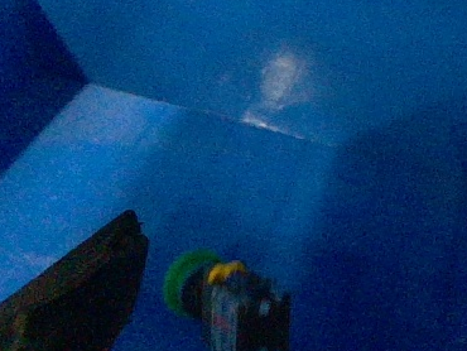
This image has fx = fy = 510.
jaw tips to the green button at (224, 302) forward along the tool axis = 0.083 metres
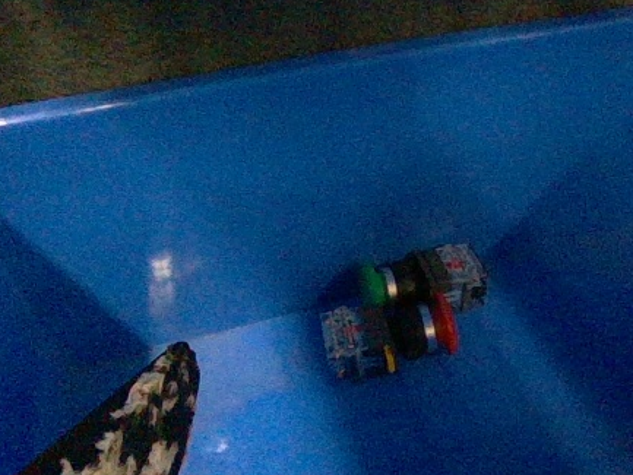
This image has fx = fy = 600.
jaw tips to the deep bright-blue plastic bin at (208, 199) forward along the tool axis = 0.194 metres
